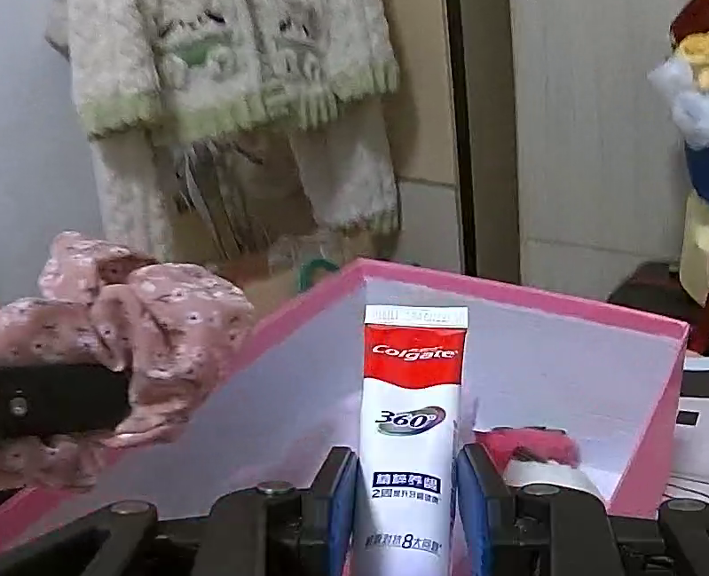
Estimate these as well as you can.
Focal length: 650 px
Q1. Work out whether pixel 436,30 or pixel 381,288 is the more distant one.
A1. Pixel 436,30

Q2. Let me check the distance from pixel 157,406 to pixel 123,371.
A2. 0.015 m

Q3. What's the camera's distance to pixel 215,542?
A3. 0.082 m

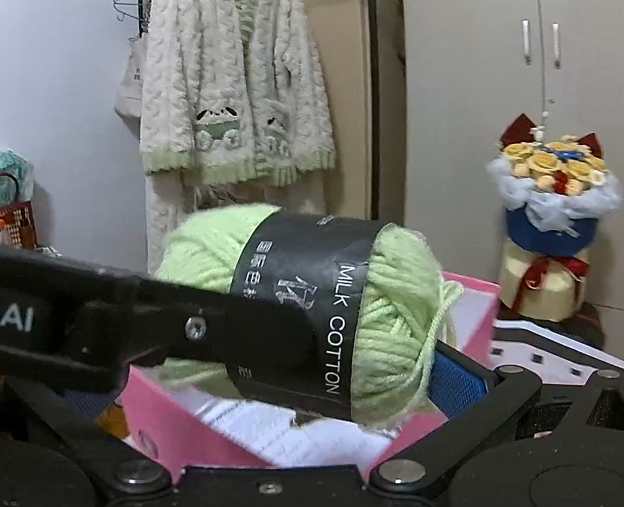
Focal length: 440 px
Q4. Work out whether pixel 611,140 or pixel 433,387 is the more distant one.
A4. Pixel 611,140

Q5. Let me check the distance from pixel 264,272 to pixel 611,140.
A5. 1.018 m

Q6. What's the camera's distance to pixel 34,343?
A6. 0.057 m

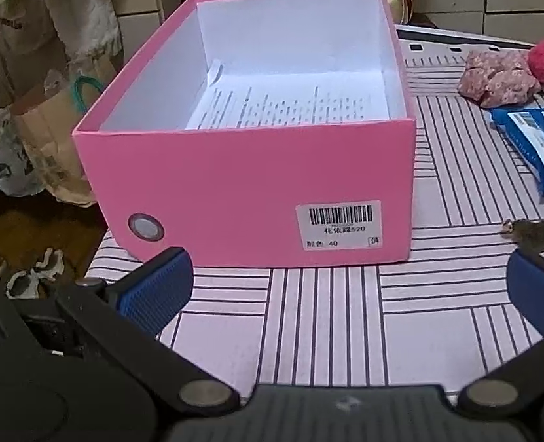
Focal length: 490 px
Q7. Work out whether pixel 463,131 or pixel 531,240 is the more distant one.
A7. Pixel 463,131

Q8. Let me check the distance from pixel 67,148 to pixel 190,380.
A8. 1.222 m

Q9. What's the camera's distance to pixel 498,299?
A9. 0.284 m

